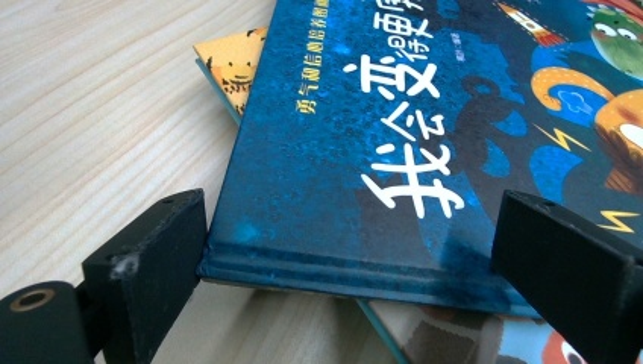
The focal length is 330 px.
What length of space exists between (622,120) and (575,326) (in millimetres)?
130

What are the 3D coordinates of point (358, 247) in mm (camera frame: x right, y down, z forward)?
(11, 18, 89)

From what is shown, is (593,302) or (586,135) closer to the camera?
(593,302)

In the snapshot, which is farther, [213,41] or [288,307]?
[213,41]

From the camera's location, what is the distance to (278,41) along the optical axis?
0.464 ft

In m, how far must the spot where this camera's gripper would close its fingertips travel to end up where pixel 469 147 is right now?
0.047

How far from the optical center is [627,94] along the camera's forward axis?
0.532 feet

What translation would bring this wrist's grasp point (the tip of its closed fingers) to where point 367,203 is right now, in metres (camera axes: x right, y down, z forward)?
(0.003, 0.000, -0.016)

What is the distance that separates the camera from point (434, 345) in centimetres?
8.5

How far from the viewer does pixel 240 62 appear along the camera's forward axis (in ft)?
0.472

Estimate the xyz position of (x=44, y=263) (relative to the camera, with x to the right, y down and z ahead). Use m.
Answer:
(-0.101, 0.030, 0.119)

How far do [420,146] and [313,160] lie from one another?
3.9 centimetres

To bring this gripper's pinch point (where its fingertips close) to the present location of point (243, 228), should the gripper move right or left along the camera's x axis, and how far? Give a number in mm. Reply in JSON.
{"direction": "left", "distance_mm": 31}

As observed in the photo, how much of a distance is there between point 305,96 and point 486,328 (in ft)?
0.304

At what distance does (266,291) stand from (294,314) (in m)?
0.014

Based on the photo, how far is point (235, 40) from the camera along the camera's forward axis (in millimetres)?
152

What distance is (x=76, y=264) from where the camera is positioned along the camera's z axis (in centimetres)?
12.1

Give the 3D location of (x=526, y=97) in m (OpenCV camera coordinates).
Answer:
(0.092, -0.037, 0.145)

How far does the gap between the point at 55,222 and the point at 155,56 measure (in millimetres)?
102

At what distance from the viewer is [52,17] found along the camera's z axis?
0.185 m

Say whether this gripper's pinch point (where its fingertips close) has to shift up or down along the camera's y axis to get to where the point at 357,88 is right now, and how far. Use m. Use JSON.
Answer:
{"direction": "up", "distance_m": 0.043}

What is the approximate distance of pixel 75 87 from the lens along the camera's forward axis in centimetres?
16.3

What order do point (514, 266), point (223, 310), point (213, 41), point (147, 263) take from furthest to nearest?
point (213, 41)
point (223, 310)
point (514, 266)
point (147, 263)

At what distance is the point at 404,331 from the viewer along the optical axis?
0.281ft

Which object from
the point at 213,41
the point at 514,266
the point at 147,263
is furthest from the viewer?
the point at 213,41

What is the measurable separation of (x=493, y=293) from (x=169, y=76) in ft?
0.585

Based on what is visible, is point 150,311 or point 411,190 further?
point 411,190
